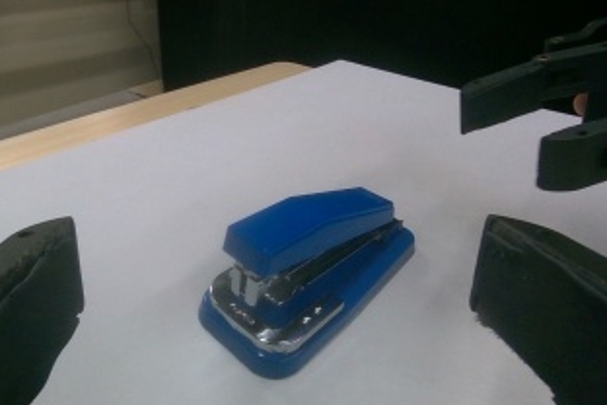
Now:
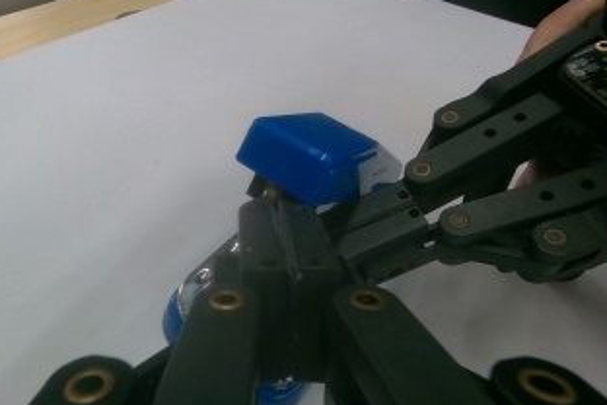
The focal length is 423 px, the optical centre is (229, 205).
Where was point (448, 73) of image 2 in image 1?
[462, 148]
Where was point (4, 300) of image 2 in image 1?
[85, 292]
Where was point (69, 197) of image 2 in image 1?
[135, 230]
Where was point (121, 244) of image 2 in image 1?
[171, 262]
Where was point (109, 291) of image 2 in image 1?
[159, 291]
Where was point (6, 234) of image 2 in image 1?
[90, 251]
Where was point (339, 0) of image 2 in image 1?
[368, 94]
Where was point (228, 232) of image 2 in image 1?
hidden
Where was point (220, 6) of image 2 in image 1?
[265, 101]
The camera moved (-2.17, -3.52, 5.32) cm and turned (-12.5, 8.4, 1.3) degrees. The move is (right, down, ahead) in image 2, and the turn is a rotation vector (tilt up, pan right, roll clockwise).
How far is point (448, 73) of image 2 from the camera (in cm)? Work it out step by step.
In image 1: (462, 148)
Lens distortion: small
Corrected for the turn = (462, 148) rotated by (12.5, -8.4, -1.3) degrees = (394, 52)
Shift in x = 394 - 448 = -54 px
Pixels from centre = 394 - 229 = 165 px
Depth = (focal length * move right - pixels from centre * move ahead) / shift = (423 * (-2.17) - 165 * 5.32) / (-54) = (-917.91 - 877.8) / (-54) = -1795.71 / (-54) = 33.3 cm
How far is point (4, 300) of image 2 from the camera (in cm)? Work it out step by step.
In image 1: (85, 292)
Lens distortion: small
Corrected for the turn = (85, 292) rotated by (12.5, -8.4, -1.3) degrees = (17, 205)
Shift in y = 205 - 300 = -95 px
Pixels from centre = 205 - 205 = 0 px
Depth = (focal length * move down - pixels from centre * move ahead) / shift = (423 * (-3.52) - 0 * 5.32) / (-95) = (-1488.96 - 0) / (-95) = -1488.96 / (-95) = 15.7 cm
